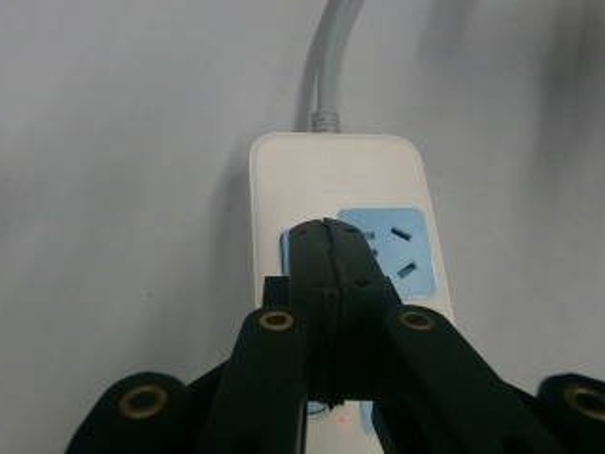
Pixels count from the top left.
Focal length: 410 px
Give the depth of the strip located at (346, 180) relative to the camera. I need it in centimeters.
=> The depth is 16 cm.
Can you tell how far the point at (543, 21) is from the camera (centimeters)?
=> Looks like 25 cm.
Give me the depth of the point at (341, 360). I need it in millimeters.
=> Roughly 76 mm from the viewpoint.
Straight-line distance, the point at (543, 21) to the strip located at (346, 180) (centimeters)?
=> About 19 cm.
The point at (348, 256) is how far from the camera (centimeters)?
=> That's 8 cm.
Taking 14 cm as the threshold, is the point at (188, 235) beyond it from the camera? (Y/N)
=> Y
